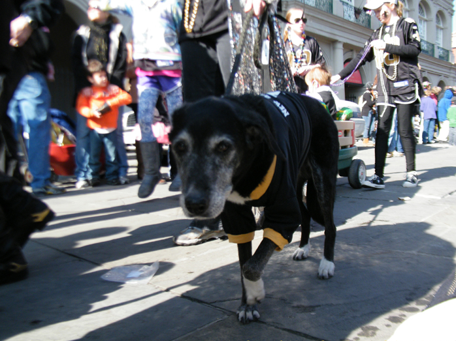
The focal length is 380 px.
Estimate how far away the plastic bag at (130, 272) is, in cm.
247.9
